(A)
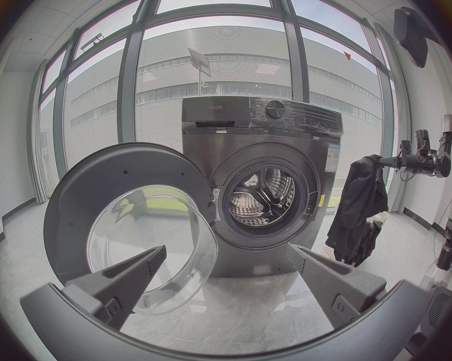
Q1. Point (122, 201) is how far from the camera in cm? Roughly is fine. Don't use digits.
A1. nineteen centimetres

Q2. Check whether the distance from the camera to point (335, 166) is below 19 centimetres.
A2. no

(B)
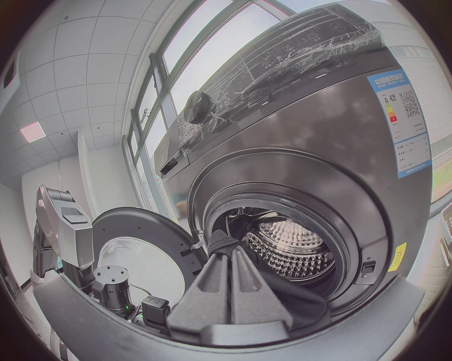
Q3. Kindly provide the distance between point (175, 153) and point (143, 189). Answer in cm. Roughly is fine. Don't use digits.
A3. three hundred fifty-seven centimetres

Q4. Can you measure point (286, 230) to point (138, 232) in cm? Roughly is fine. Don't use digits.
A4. fifty-four centimetres

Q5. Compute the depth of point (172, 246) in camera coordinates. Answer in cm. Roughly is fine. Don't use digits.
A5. thirty centimetres

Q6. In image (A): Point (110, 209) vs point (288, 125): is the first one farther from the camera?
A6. no

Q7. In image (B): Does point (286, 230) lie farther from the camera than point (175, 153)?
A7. yes

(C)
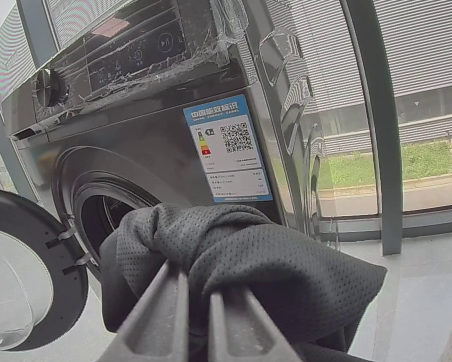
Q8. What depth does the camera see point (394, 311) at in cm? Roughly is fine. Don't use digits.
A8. sixty-six centimetres

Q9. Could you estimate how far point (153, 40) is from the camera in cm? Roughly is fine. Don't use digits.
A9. twenty-two centimetres

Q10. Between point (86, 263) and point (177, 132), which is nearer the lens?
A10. point (177, 132)

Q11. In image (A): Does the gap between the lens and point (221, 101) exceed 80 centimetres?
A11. no

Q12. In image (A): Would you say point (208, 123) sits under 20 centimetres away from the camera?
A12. no

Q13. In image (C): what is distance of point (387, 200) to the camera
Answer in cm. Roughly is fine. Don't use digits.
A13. seventy-five centimetres

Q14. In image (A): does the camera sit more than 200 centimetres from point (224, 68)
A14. no

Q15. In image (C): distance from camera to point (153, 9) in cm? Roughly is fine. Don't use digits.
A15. twenty centimetres

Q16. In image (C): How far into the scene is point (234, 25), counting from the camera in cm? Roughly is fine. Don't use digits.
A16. twenty centimetres

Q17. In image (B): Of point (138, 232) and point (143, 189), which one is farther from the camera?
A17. point (143, 189)

